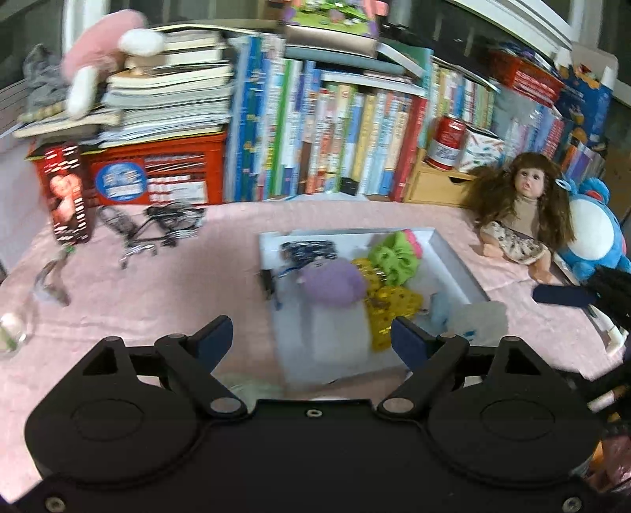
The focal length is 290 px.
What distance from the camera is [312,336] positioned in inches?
10.89

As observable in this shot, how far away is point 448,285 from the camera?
0.421 metres

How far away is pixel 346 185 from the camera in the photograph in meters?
0.601

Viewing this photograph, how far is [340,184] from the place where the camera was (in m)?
0.600

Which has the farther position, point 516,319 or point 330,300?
point 516,319

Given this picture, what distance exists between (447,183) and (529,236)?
21.7 cm

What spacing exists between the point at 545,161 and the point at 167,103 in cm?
68.5

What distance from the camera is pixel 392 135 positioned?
54.3cm

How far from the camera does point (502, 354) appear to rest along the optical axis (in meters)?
0.074

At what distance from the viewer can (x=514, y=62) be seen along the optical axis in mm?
476

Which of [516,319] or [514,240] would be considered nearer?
[516,319]

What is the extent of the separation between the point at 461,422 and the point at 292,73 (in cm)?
49.2

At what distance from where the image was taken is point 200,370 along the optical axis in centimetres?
7.3

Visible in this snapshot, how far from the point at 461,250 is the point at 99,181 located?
0.672 metres

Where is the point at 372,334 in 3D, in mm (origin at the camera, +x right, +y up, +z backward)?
(65, -94, -313)

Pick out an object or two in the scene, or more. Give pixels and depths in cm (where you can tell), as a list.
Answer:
- shallow white box (454, 257): 43.6 cm
- pink plush (107, 51): 28.0 cm
- blue plush toy (592, 237)
- doll (521, 209): 48.9 cm

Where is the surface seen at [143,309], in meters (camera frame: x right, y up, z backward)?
(-0.209, -0.074, -0.313)
